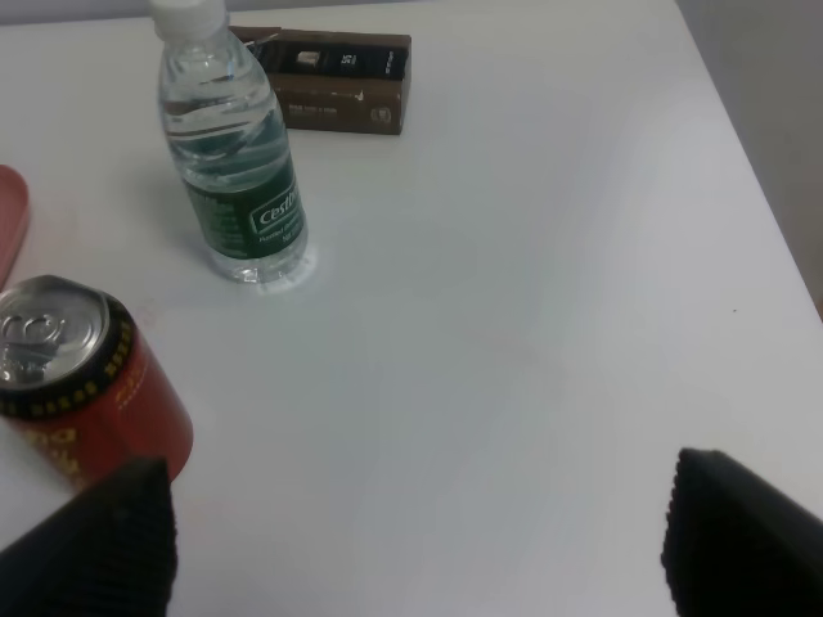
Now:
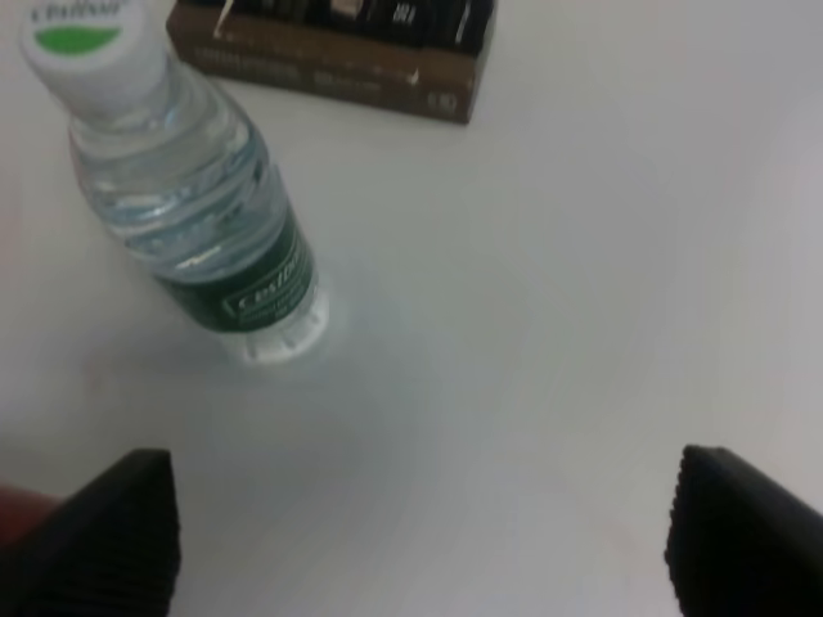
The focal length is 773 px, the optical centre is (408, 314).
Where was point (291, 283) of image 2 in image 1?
[292, 212]
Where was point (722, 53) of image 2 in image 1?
[571, 79]
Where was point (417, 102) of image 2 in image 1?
[363, 119]
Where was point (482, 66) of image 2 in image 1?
[406, 91]
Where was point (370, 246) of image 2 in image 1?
[341, 213]
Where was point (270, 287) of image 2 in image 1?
[281, 207]
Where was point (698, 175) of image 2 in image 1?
[567, 149]
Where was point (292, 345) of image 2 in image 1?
[292, 279]
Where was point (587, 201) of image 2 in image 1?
[493, 171]
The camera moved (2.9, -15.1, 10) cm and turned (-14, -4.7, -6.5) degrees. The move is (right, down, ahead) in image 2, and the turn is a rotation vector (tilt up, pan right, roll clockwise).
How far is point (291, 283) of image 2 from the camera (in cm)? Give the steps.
Match in image 1: (292, 212)
Lens distortion: small
Without the rotation = (292, 212) rotated by (14, 4.7, 6.5) degrees = (375, 1)
Parallax in y = 1 - 283 = -282 px
Pixels from centre = 1 - 314 = -313 px
Depth = (focal length × move down - pixels from centre × move ahead) / parallax = (773 × (-15.1) - (-313) × 10) / (-282) = (-11672.3 - (-3130)) / (-282) = -8542.3 / (-282) = 30.3 cm
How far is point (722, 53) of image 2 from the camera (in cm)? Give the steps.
Match in image 1: (571, 79)
Lens distortion: small
Without the rotation = (571, 79) rotated by (14, 4.7, 6.5) degrees = (702, -130)
Parallax in y = -130 - 53 = -183 px
Pixels from centre = -130 - 314 = -444 px
Depth = (focal length × move down - pixels from centre × move ahead) / parallax = (773 × (-15.1) - (-444) × 10) / (-183) = (-11672.3 - (-4440)) / (-183) = -7232.3 / (-183) = 39.5 cm
